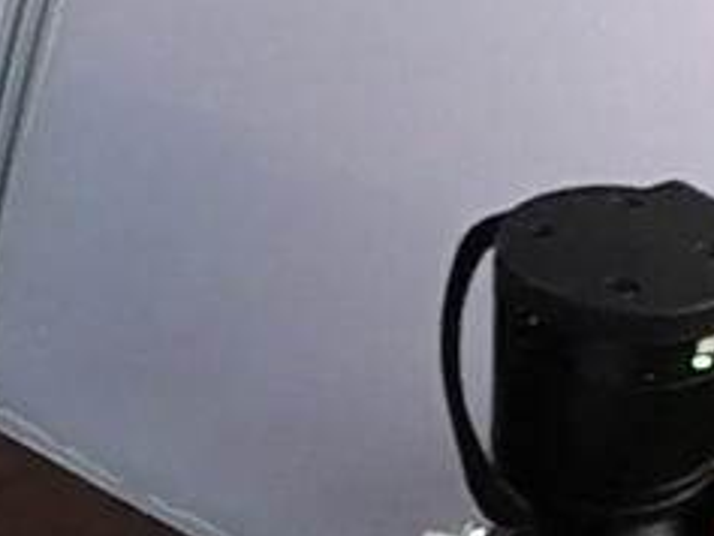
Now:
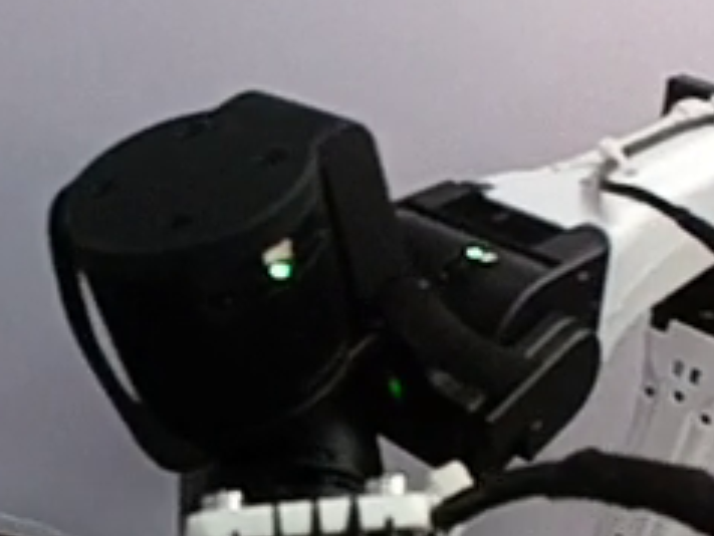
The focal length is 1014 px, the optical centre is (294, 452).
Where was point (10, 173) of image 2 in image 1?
[295, 195]
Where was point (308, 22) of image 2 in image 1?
[619, 113]
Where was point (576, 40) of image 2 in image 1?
out of view
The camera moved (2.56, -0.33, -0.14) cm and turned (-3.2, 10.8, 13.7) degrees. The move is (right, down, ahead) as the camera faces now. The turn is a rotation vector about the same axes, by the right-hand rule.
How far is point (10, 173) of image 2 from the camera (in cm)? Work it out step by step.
Same point in image 1: (295, 195)
Lens distortion: too large to triangulate
Depth ≈ 74.3 cm
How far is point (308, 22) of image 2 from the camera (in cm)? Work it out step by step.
Same point in image 1: (619, 113)
Lens distortion: too large to triangulate
Depth ≈ 66.8 cm
